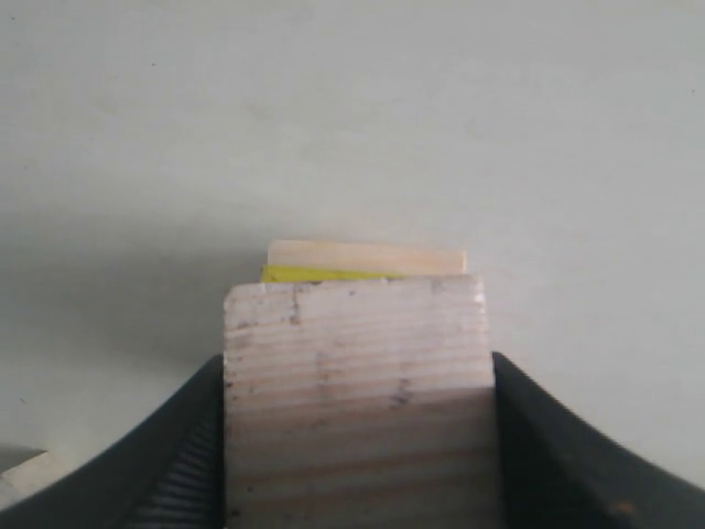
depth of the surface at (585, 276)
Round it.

Maybe 29 cm.

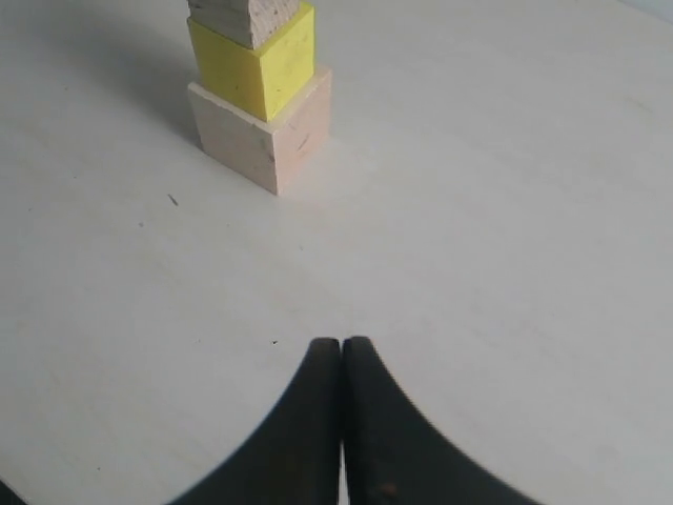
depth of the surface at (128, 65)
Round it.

Maybe 50 cm.

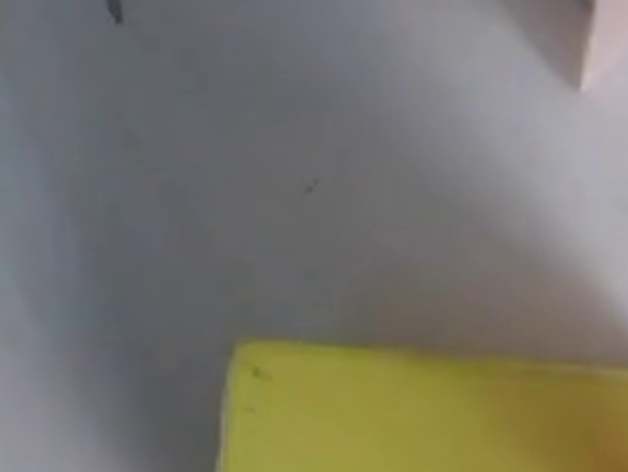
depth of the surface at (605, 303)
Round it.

Maybe 19 cm.

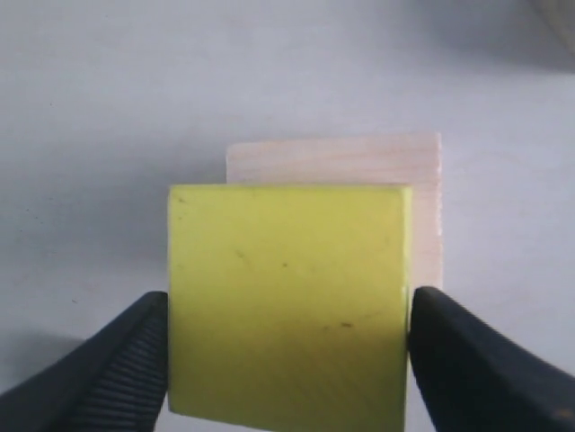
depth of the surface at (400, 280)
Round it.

Maybe 10 cm.

